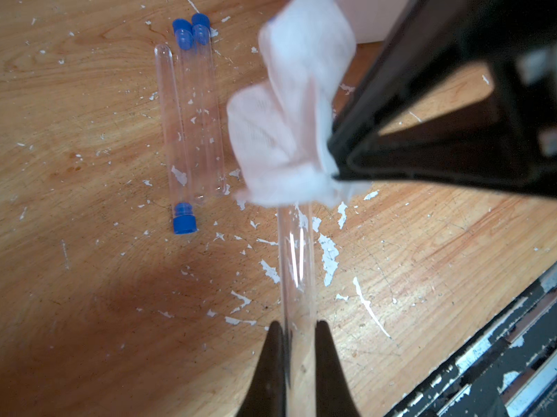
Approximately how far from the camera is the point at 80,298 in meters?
0.184

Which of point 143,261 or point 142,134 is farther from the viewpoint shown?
point 142,134

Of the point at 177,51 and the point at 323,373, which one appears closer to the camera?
the point at 323,373

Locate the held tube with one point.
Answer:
(296,270)

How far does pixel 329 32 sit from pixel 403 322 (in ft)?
0.653

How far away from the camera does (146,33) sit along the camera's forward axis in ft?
0.757

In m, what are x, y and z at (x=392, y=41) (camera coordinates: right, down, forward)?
(0.032, -0.043, 0.060)

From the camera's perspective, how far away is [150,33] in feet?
0.757

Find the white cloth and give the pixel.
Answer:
(291,108)

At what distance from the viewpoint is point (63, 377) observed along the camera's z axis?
175 mm

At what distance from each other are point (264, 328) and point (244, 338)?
1.5 centimetres

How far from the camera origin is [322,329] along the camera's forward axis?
0.287 feet

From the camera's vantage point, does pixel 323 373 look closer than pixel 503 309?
Yes

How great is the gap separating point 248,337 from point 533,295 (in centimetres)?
25.8

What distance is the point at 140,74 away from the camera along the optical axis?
0.222 metres

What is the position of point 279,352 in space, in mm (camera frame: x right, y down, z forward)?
(1, 44, 78)

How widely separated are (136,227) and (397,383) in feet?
0.761

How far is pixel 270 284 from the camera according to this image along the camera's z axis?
0.619ft

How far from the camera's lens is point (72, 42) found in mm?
225
